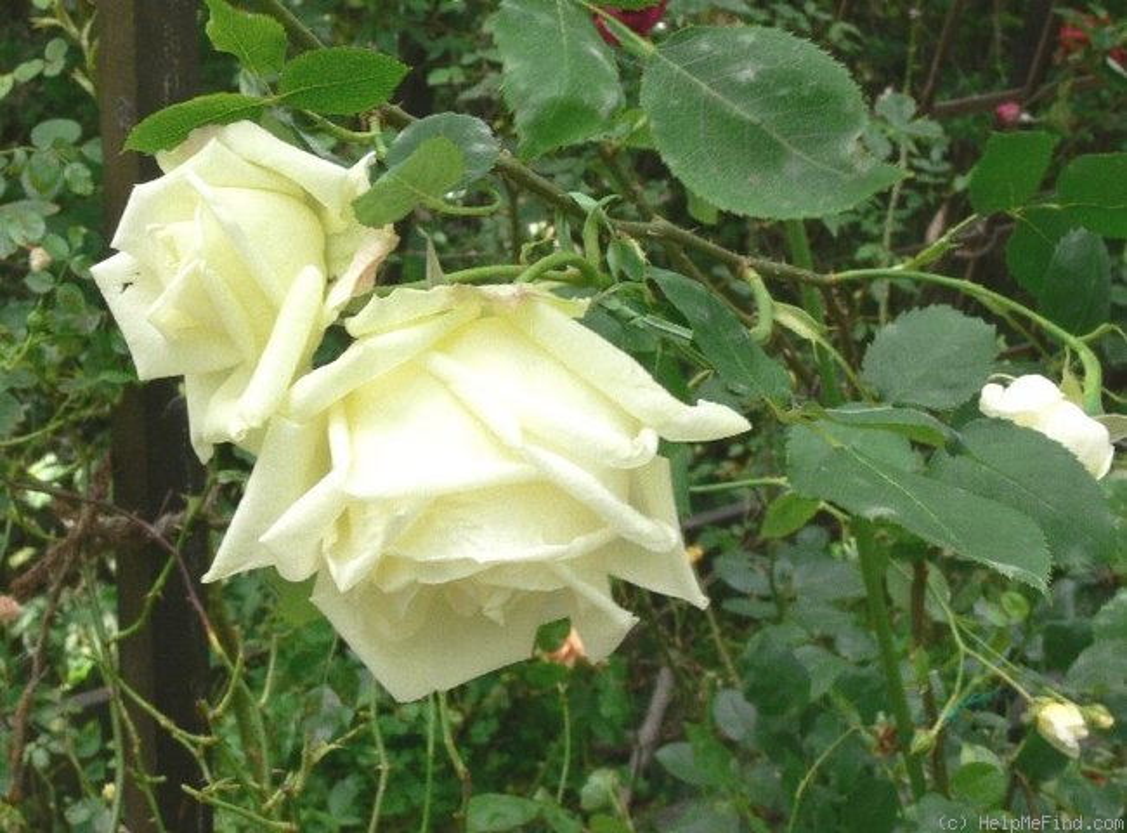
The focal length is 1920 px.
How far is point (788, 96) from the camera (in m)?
0.375
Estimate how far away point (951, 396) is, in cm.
49.1
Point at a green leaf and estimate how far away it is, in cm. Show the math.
Pixel: (912, 498)
Edge pixels: (788, 439), (1048, 564)
Size in the image = √((1048 - 788)² + (564 - 439)²) = 288 px
Real size ≈ 5.6 cm
Depth = focal length · real size / size in the image = 1920 · 5.6 / 288 = 37.3 cm
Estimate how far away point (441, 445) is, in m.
0.345
